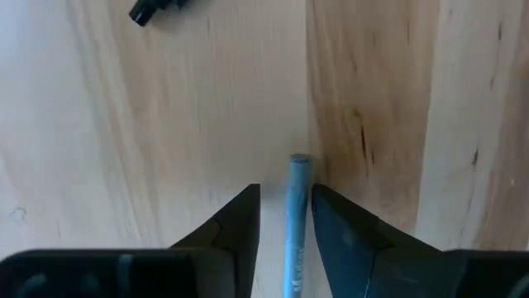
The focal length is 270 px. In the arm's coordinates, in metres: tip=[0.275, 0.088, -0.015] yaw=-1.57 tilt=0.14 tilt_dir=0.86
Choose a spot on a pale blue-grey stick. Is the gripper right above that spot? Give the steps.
Pale blue-grey stick: at (300, 161)
Going straight down, the gripper lands at: (291, 197)
Offset right in the image ≈ 0.003 m
Offset up in the image ≈ 0.017 m
Image right, in the arm's axes = (cos(yaw), sin(yaw)) = (cos(-1.57), sin(-1.57)) = (0.001, -1.000)
Image up, in the arm's axes = (-sin(yaw), cos(yaw)) = (1.000, 0.001)
Move = offset right × image right + offset up × image up = 0.003 × (0.001, -1.000) + 0.017 × (1.000, 0.001) = (0.017, -0.003) m
New position = tip + move = (0.275, 0.088) + (0.017, -0.003) = (0.292, 0.085) m
Distance to move = √(0.017² + (-0.003)²) = 0.017 m
Lined up (within 0.02 m)? 0.017 < 0.02, so yes
